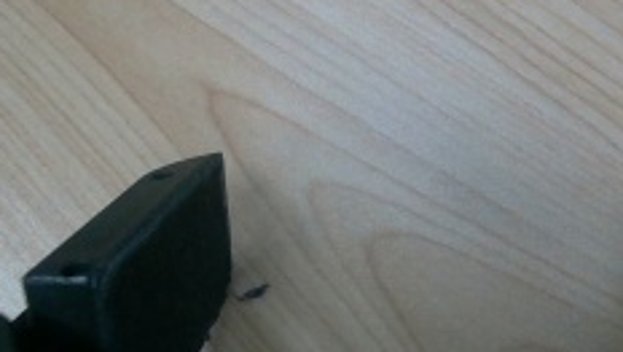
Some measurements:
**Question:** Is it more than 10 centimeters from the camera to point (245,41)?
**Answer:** Yes.

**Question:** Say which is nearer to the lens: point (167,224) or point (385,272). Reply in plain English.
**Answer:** Point (167,224), by the look of it.

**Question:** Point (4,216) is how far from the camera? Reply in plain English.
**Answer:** It's roughly 12.0 centimeters from the lens.

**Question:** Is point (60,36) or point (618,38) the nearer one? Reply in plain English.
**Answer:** Point (618,38) is nearer.

